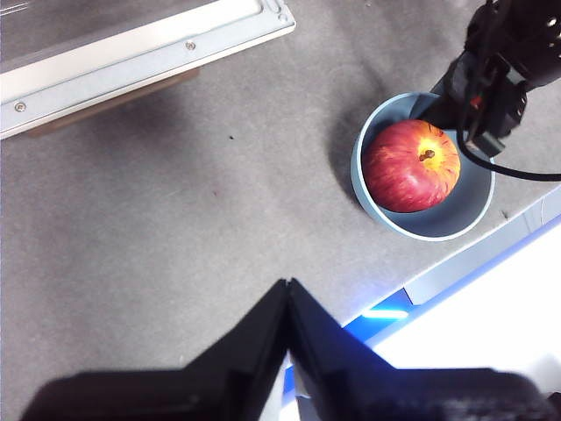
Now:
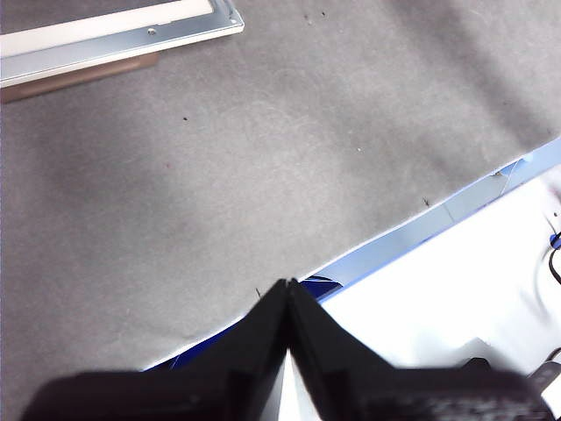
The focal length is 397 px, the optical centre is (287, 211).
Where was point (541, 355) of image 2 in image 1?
out of view
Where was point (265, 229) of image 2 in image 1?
[322, 258]
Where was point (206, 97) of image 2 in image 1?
[253, 110]
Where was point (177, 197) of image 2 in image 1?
[227, 229]
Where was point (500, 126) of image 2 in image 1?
out of view
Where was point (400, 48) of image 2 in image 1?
hidden
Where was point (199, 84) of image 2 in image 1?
[245, 95]
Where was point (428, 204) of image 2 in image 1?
[506, 217]
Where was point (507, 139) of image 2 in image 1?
out of view
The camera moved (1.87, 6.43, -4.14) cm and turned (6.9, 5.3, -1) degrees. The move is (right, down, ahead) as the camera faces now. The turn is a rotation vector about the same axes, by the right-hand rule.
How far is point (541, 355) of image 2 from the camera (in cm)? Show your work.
In image 1: out of view, so can't triangulate
Depth by eye: about 44.2 cm
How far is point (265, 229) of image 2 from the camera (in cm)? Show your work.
In image 1: (322, 258)
Lens distortion: small
With the camera's turn undone = (322, 258) rotated by (-6.9, -5.3, 1) degrees = (284, 307)
Disparity in y = 307 - 229 = 78 px
Pixels from centre = 307 - 211 = 96 px
Depth = (focal length * move down - pixels from centre * move ahead) / disparity = (397 * 6.43 - 96 * (-4.14)) / 78 = (2552.71 - (-397.44)) / 78 = 2950.15 / 78 = 37.8 cm
